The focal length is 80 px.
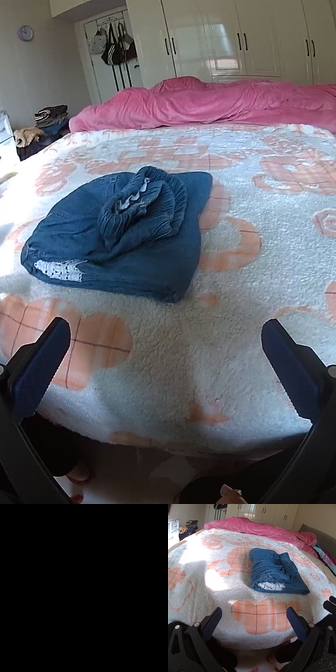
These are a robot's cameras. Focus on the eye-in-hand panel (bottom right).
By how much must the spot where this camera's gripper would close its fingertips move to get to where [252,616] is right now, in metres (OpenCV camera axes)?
(-0.001, 0.026, 0.026)

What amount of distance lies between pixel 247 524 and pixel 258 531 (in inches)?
5.50

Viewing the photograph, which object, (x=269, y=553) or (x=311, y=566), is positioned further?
(x=311, y=566)

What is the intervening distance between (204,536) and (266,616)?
2.311 ft

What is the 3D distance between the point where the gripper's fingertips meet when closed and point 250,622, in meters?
0.042

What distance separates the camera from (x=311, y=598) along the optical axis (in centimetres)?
21.2

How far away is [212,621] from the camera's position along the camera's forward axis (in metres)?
0.081

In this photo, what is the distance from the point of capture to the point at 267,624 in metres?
0.154

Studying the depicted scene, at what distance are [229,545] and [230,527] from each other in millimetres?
501

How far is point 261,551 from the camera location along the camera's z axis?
0.798 ft

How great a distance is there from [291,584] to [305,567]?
11.23 inches

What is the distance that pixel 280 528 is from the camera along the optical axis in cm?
75.3

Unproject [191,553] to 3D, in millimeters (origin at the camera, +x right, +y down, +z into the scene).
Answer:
(-272, -153, 252)

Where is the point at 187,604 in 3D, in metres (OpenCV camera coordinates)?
(-0.140, 0.036, 0.129)

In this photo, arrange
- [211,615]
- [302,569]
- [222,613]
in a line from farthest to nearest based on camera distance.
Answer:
1. [302,569]
2. [222,613]
3. [211,615]

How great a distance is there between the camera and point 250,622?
0.150 m

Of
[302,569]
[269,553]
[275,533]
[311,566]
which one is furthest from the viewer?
[275,533]

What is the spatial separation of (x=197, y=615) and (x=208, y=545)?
0.359 meters

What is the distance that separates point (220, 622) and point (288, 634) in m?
0.159

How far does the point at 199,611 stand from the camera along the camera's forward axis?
131mm

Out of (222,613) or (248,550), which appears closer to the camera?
(222,613)

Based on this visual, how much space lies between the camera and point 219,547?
0.317 meters

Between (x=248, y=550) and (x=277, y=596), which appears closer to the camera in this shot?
(x=277, y=596)

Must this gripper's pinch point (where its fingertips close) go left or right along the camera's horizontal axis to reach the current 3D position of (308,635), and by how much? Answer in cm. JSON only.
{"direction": "right", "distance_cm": 4.8}

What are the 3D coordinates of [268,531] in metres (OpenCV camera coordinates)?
(0.180, -0.633, 0.705)

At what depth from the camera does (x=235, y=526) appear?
624 millimetres

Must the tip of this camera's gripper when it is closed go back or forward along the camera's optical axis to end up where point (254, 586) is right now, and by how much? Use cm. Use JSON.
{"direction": "forward", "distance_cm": 4.5}
